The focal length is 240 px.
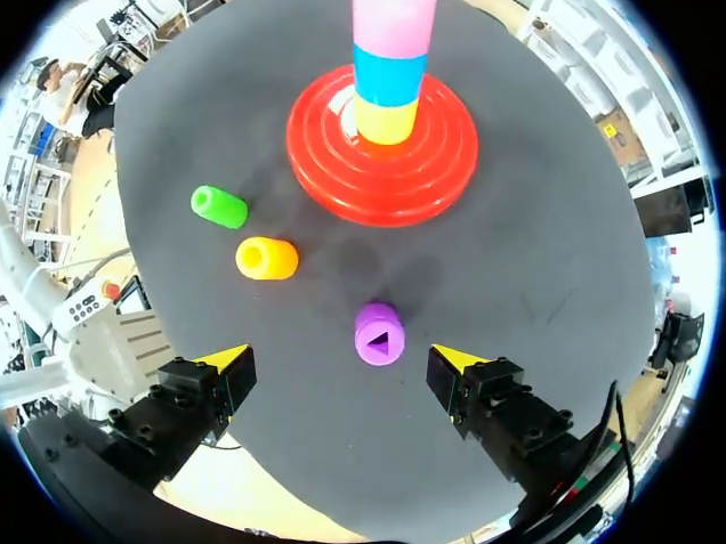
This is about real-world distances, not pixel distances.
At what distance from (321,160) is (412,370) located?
189mm

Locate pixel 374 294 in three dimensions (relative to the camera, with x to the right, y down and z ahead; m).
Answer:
(0.010, 0.018, 0.195)

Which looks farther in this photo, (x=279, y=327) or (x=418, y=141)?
(x=279, y=327)

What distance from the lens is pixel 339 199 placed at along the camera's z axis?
17.3 cm

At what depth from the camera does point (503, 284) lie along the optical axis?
0.192 metres

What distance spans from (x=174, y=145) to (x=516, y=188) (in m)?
0.394

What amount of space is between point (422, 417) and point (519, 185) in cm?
24.2

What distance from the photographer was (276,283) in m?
0.197

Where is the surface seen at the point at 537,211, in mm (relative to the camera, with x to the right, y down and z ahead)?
(175, -58, 190)

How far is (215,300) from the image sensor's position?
0.199m

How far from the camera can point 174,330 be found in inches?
7.94

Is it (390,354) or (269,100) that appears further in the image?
(269,100)

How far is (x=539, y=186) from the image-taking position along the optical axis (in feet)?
0.621

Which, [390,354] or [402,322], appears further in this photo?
[402,322]

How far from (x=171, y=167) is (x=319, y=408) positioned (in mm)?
316

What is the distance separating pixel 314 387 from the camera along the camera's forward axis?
0.197 meters

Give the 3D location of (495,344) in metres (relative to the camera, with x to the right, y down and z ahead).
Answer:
(0.123, 0.068, 0.192)

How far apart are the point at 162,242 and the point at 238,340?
0.479ft

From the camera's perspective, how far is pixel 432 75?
0.631ft

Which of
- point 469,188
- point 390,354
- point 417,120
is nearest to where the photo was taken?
point 390,354

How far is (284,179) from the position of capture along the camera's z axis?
19.7cm

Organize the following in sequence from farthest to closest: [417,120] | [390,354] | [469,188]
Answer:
[469,188] → [417,120] → [390,354]

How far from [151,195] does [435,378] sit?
0.344 meters
